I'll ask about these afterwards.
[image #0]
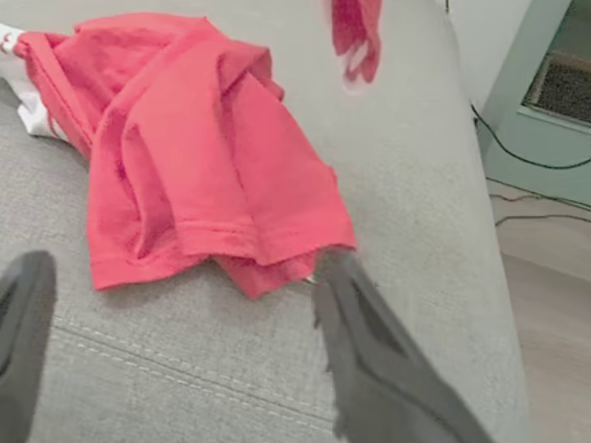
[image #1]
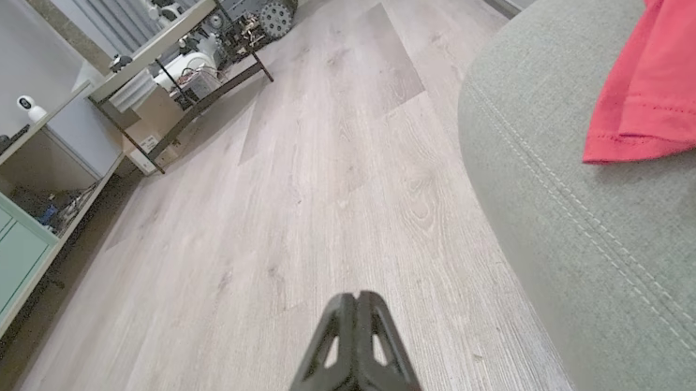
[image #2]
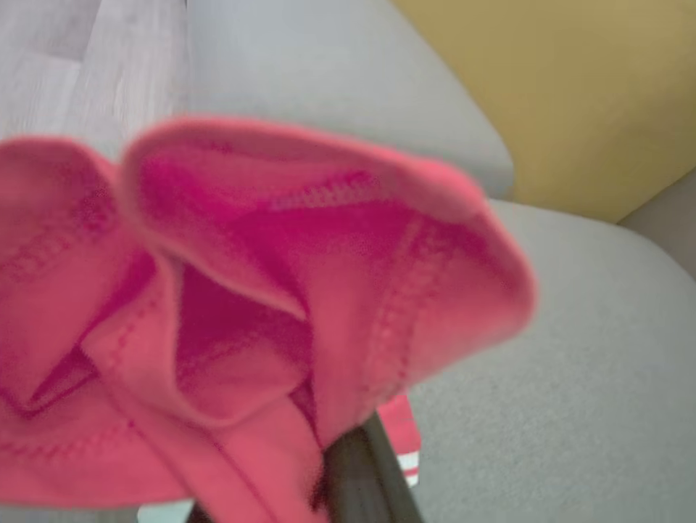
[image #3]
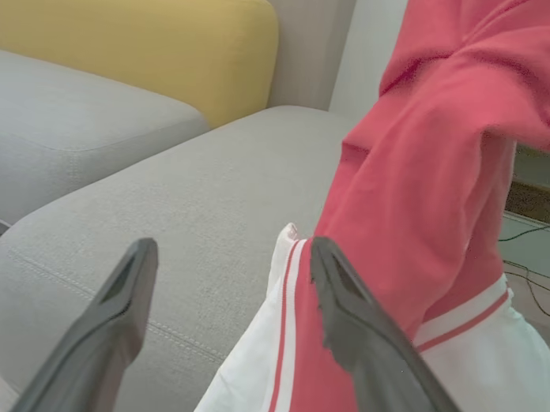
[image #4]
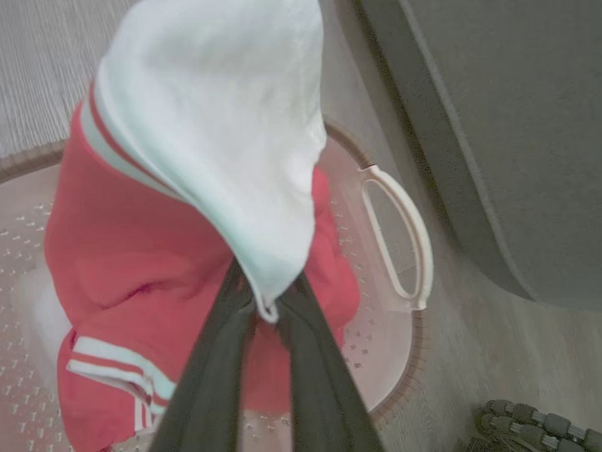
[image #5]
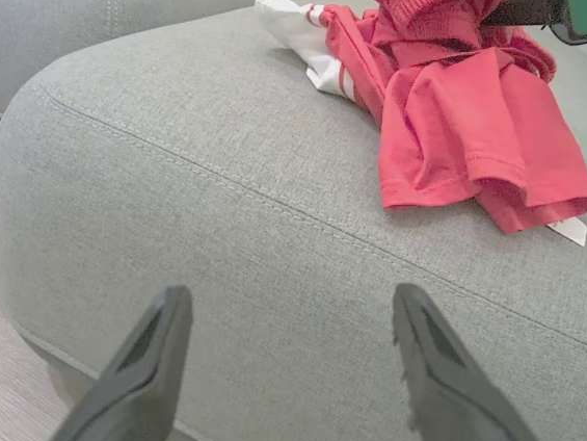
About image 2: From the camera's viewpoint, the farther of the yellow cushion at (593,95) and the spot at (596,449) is the yellow cushion at (593,95).
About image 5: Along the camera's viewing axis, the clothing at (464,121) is 12 in out.
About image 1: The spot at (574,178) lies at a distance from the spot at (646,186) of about 2 in.
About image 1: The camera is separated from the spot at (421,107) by 50 in.
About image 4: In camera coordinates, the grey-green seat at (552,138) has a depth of 11 in.
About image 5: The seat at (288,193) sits 13 in from the camera.
